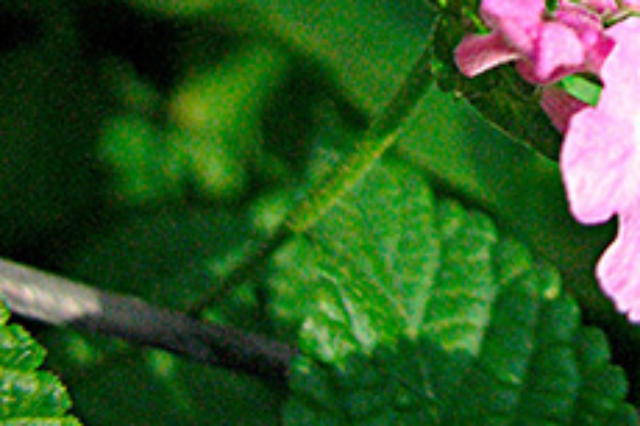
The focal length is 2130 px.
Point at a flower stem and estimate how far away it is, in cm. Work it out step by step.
Pixel: (332, 179)
Endpoints: (201, 313), (429, 48)
Span in the image = √((429 - 201)² + (313 - 48)²) = 350 px
Physical span ≈ 1.8 cm
Distance from the camera = focal length · physical span / span in the image = 2130 · 1.8 / 350 = 11.0 cm
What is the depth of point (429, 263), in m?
0.123
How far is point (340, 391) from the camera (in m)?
0.117
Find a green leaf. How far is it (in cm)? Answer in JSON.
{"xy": [443, 396], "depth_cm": 12.0}
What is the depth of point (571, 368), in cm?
12.0
